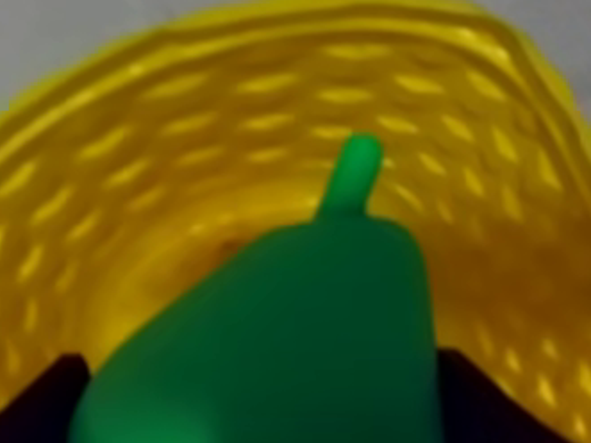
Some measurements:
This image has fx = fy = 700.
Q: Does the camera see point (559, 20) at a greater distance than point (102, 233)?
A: yes
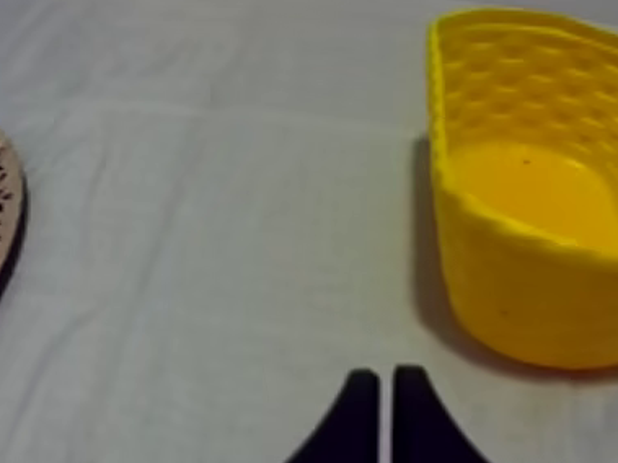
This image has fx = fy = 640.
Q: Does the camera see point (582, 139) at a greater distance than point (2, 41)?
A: no
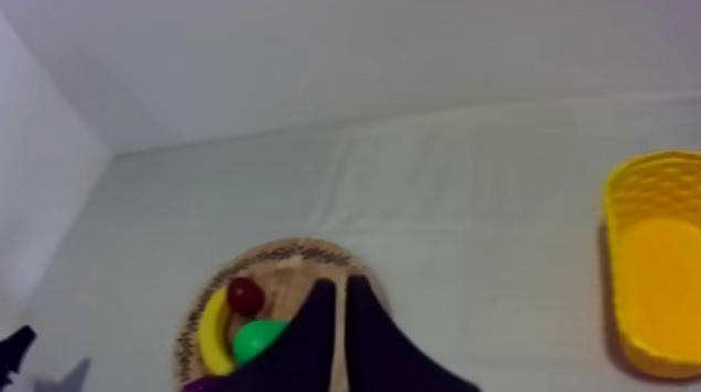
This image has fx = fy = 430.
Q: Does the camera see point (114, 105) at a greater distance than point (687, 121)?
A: yes
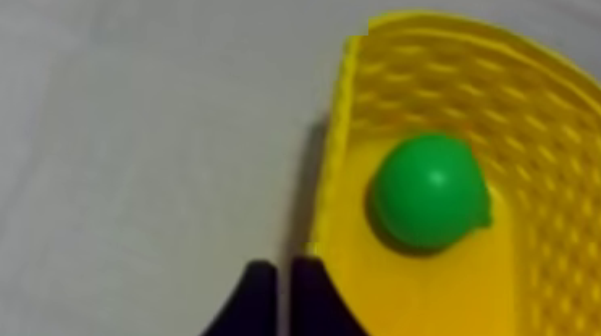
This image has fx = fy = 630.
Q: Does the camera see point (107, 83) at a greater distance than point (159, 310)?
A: yes
